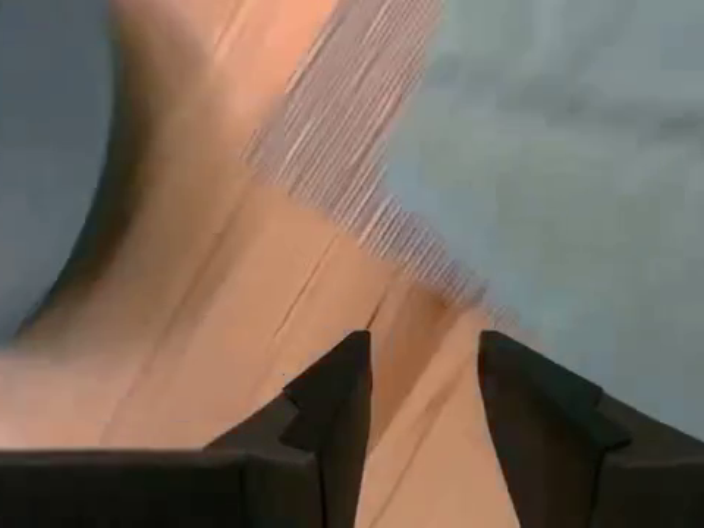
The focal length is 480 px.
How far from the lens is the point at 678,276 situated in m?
0.143

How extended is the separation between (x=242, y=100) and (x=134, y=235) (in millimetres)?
70

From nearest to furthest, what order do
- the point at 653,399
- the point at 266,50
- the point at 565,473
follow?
the point at 565,473
the point at 653,399
the point at 266,50

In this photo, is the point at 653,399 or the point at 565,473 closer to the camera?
the point at 565,473

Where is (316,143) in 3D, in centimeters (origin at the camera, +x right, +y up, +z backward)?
(-1.3, 4.5, -17.6)

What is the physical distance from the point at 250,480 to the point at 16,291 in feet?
0.701

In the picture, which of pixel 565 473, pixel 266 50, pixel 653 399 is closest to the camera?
pixel 565 473

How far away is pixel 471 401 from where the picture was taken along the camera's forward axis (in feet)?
0.524

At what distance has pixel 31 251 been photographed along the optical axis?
0.205 metres

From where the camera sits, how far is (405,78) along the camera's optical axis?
16.8 cm

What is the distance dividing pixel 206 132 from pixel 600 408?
0.557 ft

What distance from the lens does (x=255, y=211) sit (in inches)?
7.19

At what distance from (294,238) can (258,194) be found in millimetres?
22

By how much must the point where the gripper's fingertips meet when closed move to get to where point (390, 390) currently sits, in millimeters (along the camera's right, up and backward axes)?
(-3, -25, -59)

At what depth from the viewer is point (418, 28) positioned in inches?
6.57

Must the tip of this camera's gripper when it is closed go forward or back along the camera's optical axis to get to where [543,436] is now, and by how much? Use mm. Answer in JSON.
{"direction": "back", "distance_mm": 37}

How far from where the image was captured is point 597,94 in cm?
15.1

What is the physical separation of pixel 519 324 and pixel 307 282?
0.252ft

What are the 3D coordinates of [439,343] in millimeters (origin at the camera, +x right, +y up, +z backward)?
(30, -28, -163)

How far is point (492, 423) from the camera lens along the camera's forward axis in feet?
0.309

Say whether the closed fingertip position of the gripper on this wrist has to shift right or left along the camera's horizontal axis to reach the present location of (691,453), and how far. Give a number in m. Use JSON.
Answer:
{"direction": "right", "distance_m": 0.023}

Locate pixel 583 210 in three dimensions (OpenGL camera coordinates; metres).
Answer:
(0.076, 0.018, -0.151)

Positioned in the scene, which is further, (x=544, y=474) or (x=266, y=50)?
(x=266, y=50)

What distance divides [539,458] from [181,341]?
0.499 feet

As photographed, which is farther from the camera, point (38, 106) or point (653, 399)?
point (38, 106)

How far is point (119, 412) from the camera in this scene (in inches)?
7.76

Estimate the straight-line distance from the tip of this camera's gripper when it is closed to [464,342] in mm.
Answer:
57
